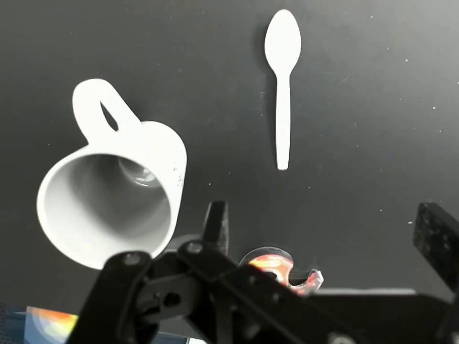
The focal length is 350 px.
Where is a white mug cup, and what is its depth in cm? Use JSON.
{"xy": [110, 189], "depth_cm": 30.9}
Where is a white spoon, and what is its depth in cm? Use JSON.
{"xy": [282, 37], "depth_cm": 30.3}
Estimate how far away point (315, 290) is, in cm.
39.1
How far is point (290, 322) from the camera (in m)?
0.076
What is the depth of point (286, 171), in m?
0.356
